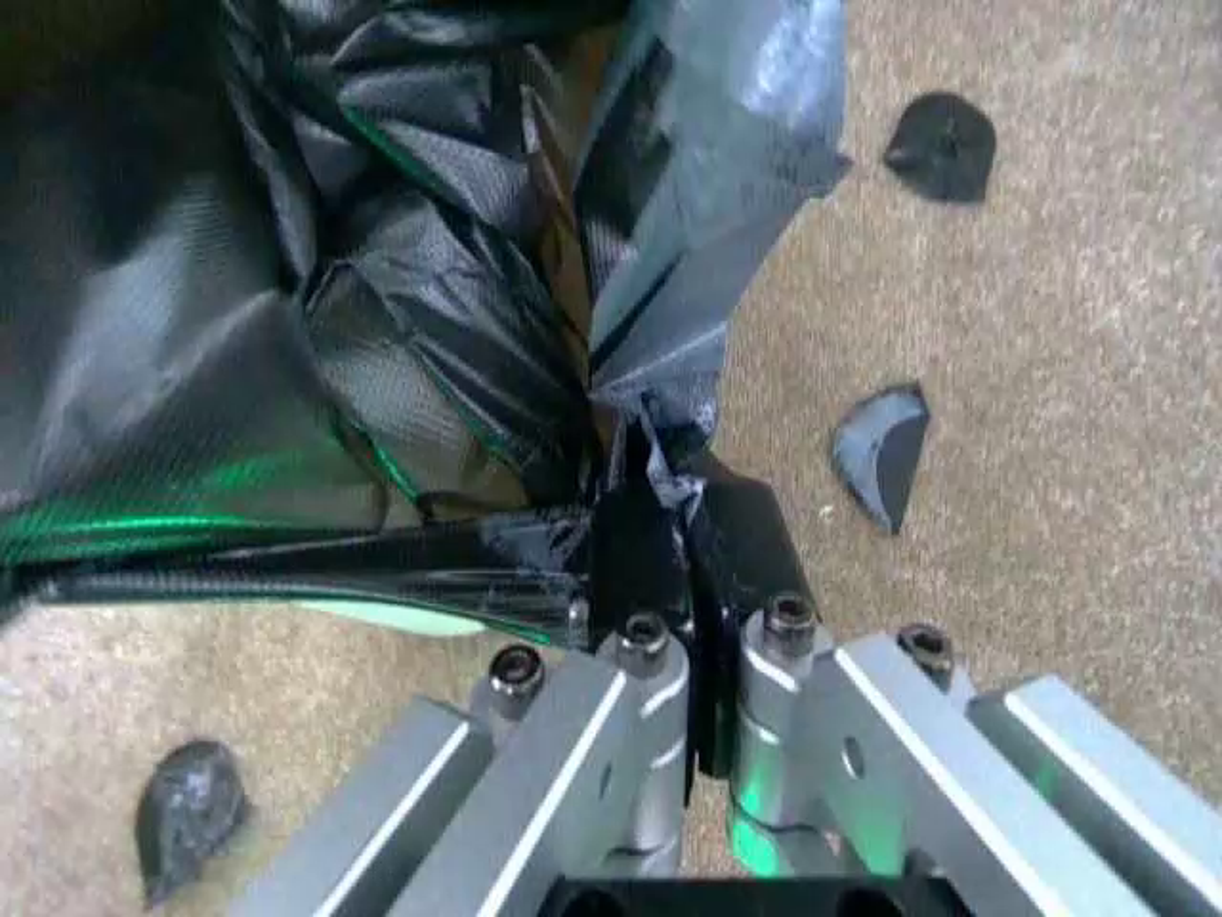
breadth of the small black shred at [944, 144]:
6 centimeters
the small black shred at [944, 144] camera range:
39 centimeters
